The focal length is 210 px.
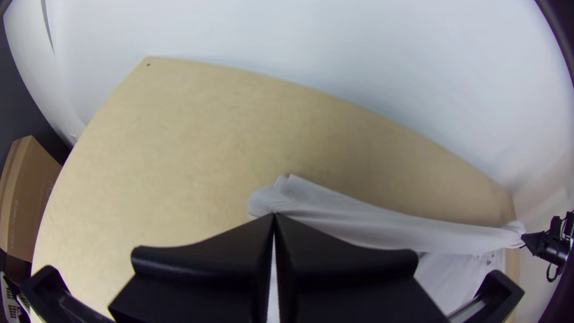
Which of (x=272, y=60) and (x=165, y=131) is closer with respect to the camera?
(x=165, y=131)

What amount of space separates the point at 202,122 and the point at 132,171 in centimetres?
10.1

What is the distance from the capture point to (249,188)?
20.5 centimetres

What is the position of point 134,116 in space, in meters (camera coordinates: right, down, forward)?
(-0.182, -0.062, 0.219)

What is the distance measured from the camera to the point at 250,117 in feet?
0.824

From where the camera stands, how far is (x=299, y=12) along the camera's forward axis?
0.708ft

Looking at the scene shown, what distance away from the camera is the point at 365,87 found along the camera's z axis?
302 mm

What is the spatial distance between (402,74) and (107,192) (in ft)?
1.412

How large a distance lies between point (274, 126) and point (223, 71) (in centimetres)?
12.9

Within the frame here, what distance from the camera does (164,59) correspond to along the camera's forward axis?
285mm

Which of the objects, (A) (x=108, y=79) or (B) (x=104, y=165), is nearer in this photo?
(B) (x=104, y=165)

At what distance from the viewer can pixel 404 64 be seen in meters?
0.244

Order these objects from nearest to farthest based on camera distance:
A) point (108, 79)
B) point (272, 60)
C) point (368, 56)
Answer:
point (368, 56) < point (272, 60) < point (108, 79)

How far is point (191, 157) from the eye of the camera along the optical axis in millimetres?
210

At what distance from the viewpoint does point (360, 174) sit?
0.243 meters

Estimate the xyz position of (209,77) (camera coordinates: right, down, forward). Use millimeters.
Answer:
(-95, -127, 276)

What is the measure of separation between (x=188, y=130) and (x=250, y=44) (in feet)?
0.523

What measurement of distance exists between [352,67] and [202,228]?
295mm

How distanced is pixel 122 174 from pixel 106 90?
0.379 m

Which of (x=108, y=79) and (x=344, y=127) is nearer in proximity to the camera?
(x=344, y=127)

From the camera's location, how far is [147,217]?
168mm

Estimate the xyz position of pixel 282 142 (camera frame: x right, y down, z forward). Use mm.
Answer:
(10, -25, 241)

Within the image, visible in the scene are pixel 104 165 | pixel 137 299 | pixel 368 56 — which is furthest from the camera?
pixel 368 56
